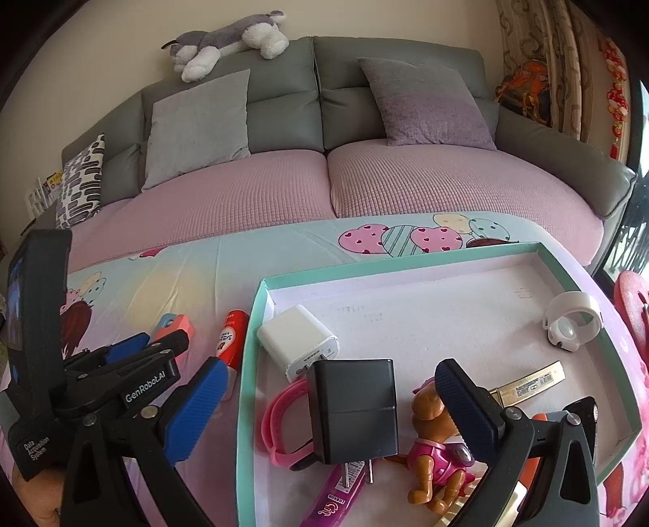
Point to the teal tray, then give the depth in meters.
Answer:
(248,389), 0.144 meters

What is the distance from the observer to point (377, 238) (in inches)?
10.93

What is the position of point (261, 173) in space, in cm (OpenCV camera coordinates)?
(-15.6, -26.2, 52.4)

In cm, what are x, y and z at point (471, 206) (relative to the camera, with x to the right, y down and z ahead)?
(24.4, -13.7, 36.4)

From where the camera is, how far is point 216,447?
0.13m

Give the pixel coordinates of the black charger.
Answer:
(352, 410)

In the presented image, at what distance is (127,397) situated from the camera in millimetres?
80

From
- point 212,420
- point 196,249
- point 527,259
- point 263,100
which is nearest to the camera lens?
point 212,420

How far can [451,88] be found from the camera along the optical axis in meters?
0.57

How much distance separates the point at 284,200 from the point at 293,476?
15.92 inches

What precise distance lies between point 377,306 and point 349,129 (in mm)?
760

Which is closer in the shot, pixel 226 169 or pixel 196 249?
pixel 196 249

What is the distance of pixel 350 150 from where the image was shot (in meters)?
0.67

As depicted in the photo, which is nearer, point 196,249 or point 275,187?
point 196,249

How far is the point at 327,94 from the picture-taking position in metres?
0.71

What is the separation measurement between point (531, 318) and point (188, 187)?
0.70 m

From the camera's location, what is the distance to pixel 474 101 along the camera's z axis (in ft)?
1.94

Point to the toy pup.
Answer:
(436,442)

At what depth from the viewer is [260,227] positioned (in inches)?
14.79

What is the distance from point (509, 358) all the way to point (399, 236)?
0.592ft
